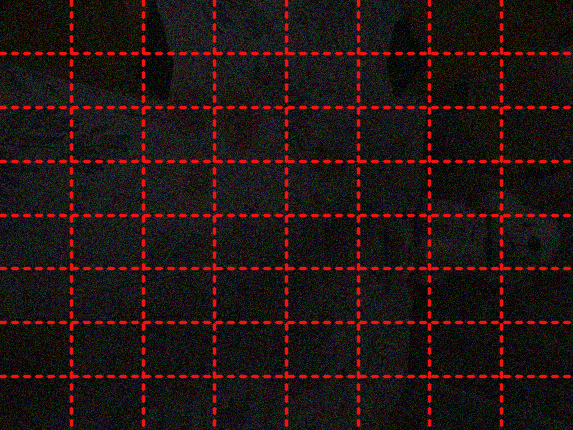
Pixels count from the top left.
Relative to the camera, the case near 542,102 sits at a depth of 9 cm.
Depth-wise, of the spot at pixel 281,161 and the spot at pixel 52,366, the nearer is the spot at pixel 52,366.
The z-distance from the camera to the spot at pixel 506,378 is 62 cm.
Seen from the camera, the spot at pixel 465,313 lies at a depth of 66 cm.
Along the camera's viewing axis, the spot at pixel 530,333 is 60 cm out.
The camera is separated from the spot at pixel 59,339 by 14 cm.
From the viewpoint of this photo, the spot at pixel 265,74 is 24 cm away.
